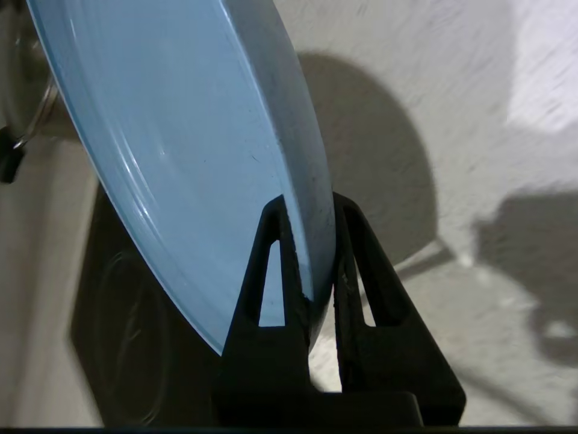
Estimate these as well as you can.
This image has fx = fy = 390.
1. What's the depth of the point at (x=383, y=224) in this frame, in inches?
9.0 in
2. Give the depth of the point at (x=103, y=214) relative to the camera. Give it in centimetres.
51.9 cm
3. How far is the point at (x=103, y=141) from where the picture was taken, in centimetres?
23.8 cm
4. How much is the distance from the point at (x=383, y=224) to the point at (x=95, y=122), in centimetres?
18.2 cm
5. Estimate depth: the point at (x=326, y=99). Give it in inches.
10.5 in
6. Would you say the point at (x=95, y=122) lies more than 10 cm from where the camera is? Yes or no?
yes
